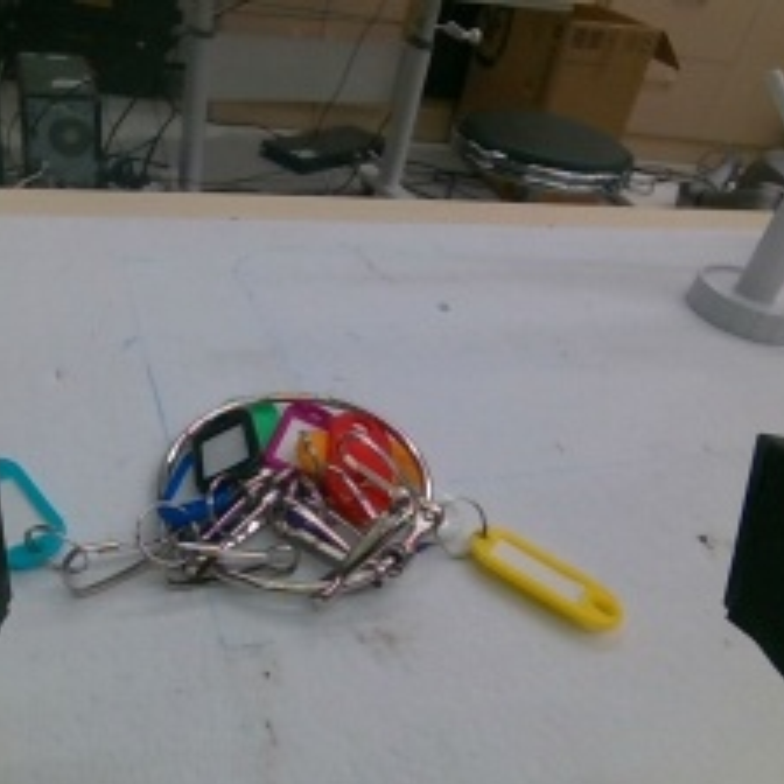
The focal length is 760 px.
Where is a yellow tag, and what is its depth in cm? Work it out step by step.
Pixel: (586, 603)
Endpoints: (474, 537), (619, 621)
Size in the image = sqrt((619 - 474)**2 + (621 - 537)**2) = 168 px
True size ~ 4.7 cm
Distance from the camera = focal length * true size / size in the image = 760 * 4.7 / 168 = 21.3 cm
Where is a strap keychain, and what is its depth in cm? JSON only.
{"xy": [292, 467], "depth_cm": 23.6}
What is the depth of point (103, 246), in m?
0.36
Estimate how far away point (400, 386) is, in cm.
30.2
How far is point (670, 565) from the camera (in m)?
0.24
